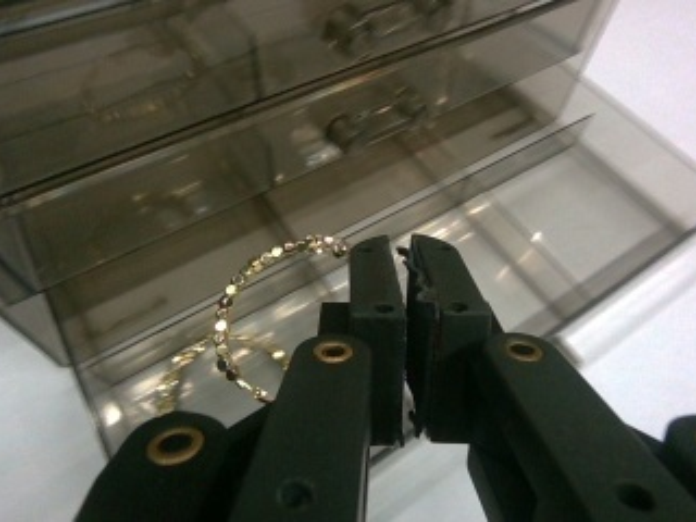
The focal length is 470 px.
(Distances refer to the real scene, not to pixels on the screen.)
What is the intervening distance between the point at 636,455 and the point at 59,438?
15.6 centimetres

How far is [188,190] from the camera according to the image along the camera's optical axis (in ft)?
0.426

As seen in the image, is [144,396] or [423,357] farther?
[144,396]

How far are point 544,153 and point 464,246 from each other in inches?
2.74

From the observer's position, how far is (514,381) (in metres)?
0.065

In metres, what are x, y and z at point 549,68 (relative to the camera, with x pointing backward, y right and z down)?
(-0.209, 0.090, -0.086)

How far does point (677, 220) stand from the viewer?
7.92 inches

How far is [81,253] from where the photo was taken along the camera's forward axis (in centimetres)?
12.5

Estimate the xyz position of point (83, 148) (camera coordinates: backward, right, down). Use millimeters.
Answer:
(-106, -59, -25)

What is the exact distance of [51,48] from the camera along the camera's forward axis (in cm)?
8.9

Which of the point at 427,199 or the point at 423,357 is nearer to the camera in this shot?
the point at 423,357

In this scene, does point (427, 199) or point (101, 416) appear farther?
point (427, 199)

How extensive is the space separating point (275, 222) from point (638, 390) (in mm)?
145

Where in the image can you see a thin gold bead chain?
(238,288)

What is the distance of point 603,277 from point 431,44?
0.370ft

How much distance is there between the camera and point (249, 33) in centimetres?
10.8

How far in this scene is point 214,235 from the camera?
7.26 inches

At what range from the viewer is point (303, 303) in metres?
0.171
